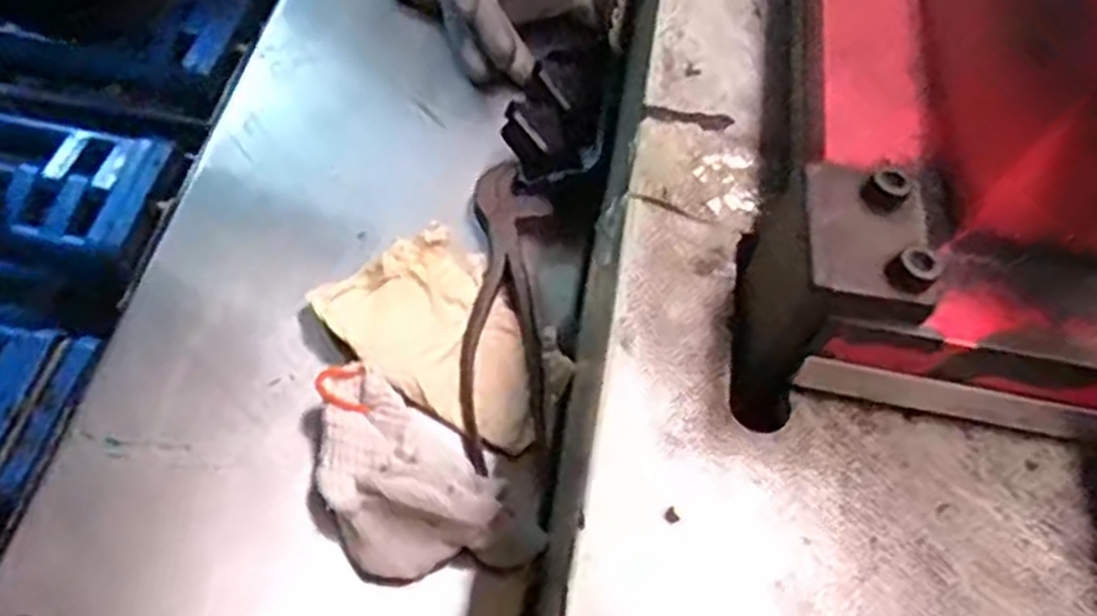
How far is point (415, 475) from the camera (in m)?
0.383
